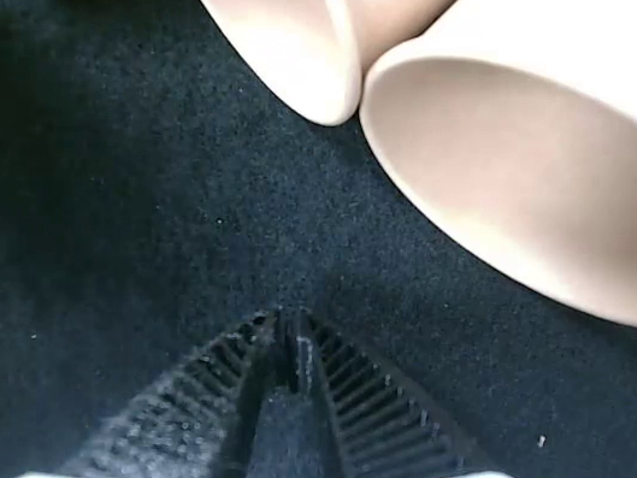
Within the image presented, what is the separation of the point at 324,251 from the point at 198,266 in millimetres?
34

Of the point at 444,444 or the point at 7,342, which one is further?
the point at 7,342

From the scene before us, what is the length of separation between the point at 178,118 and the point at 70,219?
1.64 inches

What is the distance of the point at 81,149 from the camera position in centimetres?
15.2

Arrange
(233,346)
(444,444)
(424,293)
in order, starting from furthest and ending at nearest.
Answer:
(424,293), (233,346), (444,444)

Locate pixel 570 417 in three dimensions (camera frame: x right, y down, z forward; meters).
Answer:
(0.061, 0.043, 0.132)

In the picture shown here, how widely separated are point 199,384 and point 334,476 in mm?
30

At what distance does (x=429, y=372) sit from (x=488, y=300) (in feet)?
0.076

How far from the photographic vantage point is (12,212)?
6.09 inches

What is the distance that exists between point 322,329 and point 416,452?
39 millimetres

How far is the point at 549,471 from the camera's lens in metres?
0.132

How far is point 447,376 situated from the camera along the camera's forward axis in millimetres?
134

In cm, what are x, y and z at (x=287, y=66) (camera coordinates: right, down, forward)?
(-0.8, -4.3, 13.6)

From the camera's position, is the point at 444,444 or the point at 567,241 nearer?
the point at 444,444

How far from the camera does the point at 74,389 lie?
14.7 centimetres

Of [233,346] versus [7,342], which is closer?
[233,346]

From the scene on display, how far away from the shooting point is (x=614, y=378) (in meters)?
0.130

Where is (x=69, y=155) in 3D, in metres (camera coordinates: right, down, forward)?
(-0.069, -0.023, 0.152)

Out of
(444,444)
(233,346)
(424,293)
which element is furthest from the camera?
(424,293)

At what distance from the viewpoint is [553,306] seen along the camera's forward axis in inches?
5.20

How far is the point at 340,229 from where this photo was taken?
0.463 feet

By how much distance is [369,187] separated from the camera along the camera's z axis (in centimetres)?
14.0

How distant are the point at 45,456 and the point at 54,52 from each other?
0.111 metres
